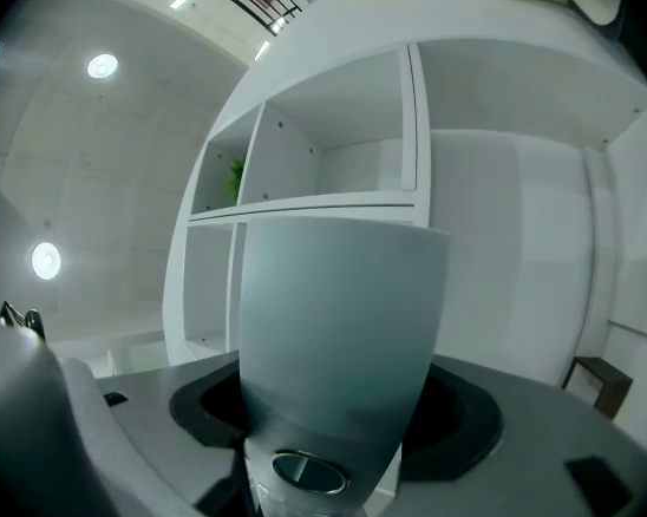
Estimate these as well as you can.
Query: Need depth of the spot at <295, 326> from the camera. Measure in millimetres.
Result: It's about 61 mm away.
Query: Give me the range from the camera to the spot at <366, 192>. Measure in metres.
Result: About 0.192 m.
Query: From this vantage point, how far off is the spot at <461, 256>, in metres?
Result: 0.322 m.
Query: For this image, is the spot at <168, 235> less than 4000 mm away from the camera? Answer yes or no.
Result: yes
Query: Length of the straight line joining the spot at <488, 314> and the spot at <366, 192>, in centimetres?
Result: I'd say 36.0 cm.
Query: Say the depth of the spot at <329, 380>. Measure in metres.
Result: Maybe 0.058 m.
